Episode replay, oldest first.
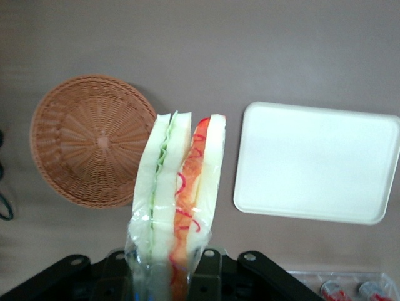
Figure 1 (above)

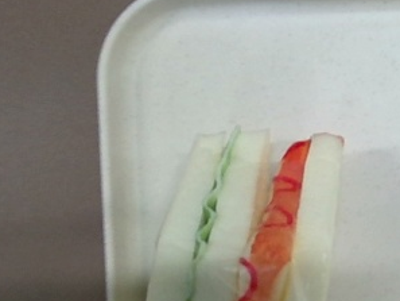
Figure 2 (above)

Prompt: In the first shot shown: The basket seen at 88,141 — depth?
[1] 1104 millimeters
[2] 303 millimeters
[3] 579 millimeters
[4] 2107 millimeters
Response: 3

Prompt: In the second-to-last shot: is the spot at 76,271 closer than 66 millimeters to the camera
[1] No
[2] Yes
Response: 1

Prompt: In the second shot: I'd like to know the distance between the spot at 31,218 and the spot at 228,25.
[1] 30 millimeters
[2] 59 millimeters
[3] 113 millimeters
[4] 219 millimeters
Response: 3

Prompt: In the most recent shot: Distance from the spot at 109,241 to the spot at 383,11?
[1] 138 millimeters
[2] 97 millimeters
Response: 1

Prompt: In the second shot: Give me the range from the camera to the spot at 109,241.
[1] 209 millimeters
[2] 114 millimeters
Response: 1

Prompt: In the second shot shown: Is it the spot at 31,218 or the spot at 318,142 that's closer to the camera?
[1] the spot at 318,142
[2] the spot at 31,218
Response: 1

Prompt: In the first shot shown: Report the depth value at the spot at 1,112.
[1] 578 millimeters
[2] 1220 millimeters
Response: 1

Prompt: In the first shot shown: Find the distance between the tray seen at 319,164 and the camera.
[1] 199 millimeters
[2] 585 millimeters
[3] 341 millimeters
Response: 2

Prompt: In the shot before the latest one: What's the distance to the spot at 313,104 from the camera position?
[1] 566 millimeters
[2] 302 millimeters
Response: 1

